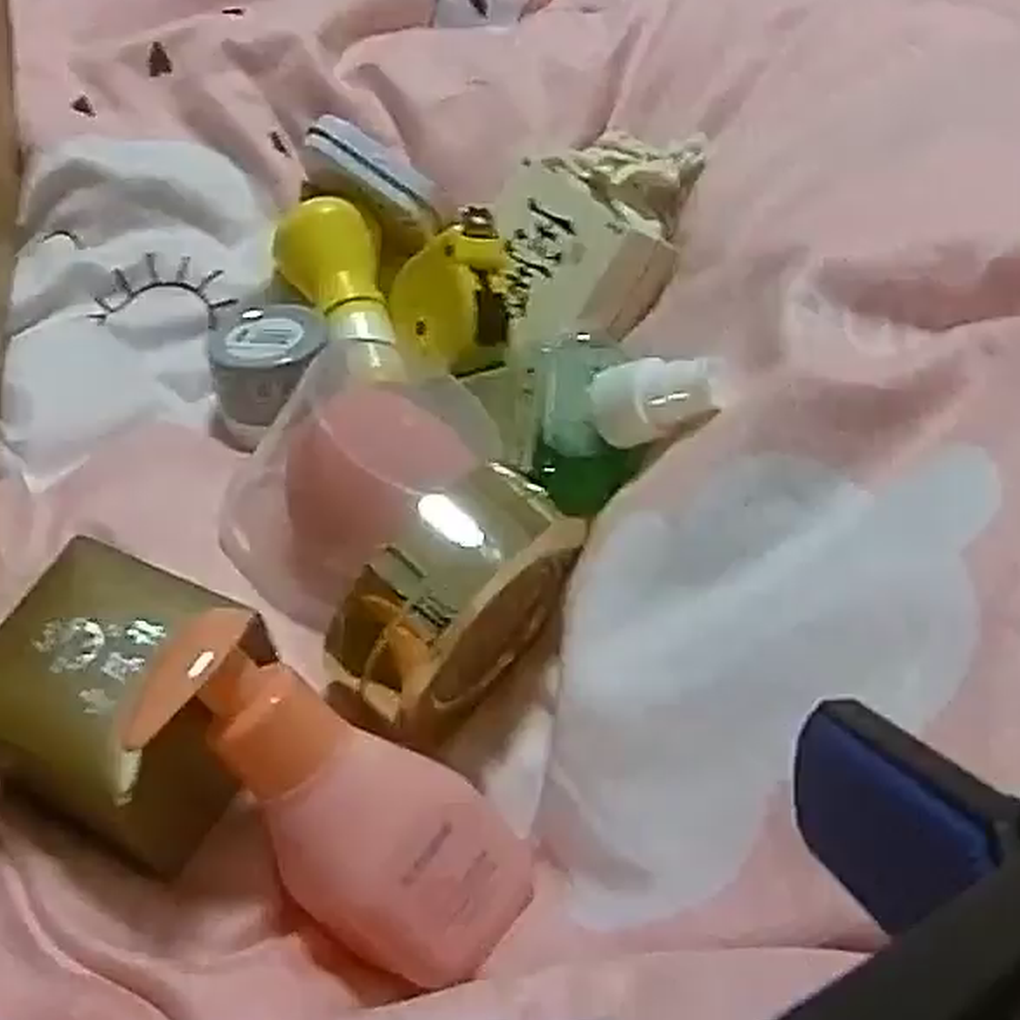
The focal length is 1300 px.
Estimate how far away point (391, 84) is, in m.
0.492
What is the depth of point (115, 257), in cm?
47.1
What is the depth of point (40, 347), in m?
0.442
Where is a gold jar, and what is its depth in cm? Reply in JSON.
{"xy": [457, 602], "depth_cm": 31.3}
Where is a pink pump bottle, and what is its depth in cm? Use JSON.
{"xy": [387, 845], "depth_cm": 27.5}
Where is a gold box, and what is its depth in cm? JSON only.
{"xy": [101, 706], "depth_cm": 28.3}
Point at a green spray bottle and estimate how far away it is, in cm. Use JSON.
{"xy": [604, 411], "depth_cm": 34.9}
